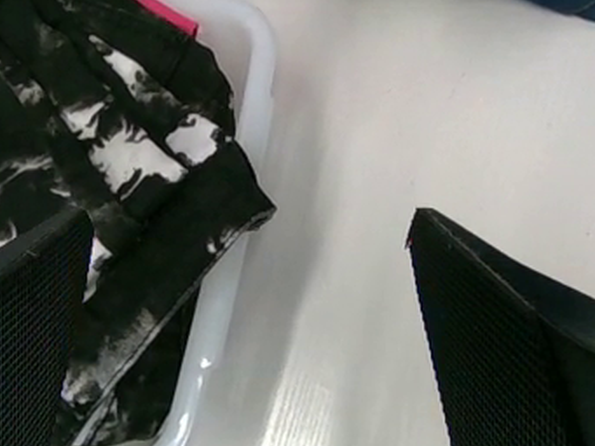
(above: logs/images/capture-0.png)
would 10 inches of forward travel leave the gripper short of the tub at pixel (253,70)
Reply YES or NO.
NO.
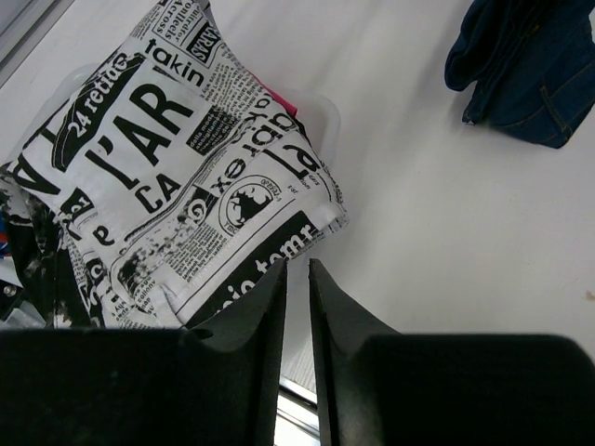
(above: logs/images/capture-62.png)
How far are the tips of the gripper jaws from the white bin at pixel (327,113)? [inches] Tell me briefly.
9.7 inches in a straight line.
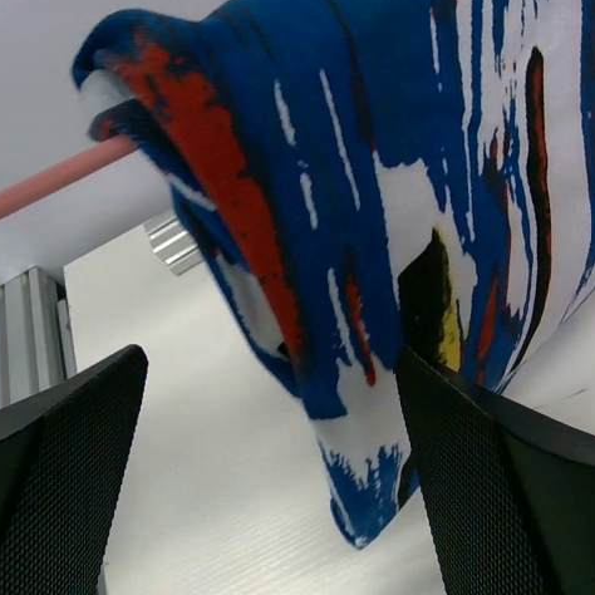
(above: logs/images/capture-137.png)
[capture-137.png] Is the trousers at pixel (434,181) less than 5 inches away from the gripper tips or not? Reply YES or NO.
YES.
